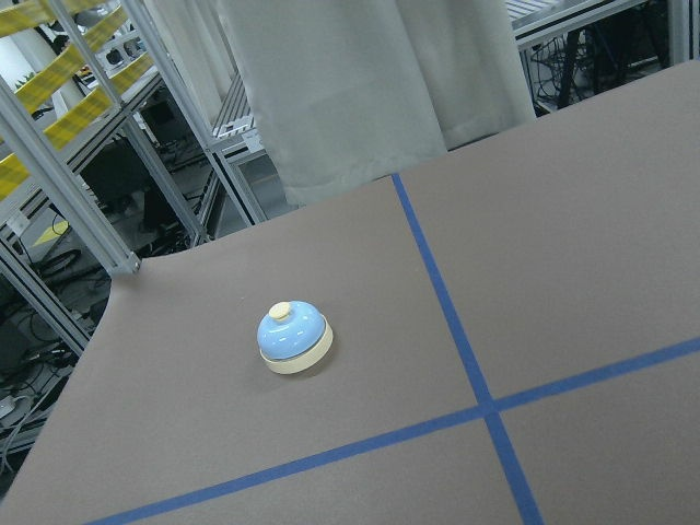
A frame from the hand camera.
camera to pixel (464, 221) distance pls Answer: Pixel (464, 221) sits about 52.8 centimeters away.
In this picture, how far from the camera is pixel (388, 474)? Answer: Estimated at 32.8 centimeters.
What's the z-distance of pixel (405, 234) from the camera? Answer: It's 55.0 centimeters away.
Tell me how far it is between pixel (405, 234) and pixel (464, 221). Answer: Roughly 6.4 centimeters in a straight line.
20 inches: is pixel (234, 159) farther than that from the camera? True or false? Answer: True.
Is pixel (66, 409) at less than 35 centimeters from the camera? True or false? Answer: False.
